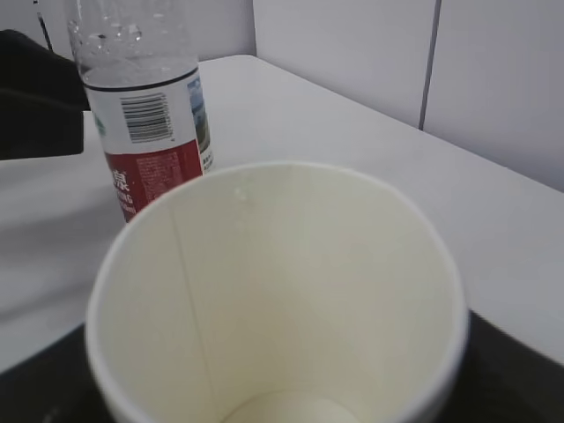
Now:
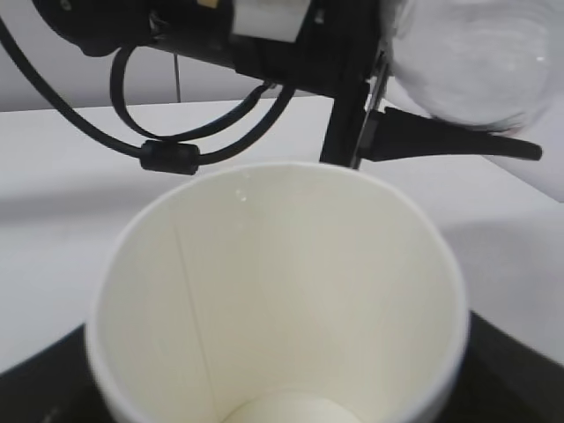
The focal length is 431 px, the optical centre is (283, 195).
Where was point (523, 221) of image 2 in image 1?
[350, 129]
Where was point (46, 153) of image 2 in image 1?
out of view
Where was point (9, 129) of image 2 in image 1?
out of view
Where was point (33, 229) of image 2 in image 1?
out of view
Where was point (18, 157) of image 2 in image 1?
out of view
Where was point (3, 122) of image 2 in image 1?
out of view
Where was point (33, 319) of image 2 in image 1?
out of view
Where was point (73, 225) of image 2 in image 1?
out of view
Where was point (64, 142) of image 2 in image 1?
out of view
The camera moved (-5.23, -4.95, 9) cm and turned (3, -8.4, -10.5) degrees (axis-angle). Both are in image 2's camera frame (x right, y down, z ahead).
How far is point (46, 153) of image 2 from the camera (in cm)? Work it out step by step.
Same point in image 1: out of view, so can't triangulate
Depth ~ 50.7 cm
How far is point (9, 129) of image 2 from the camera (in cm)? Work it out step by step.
Same point in image 1: out of view, so can't triangulate
Depth ~ 58.4 cm
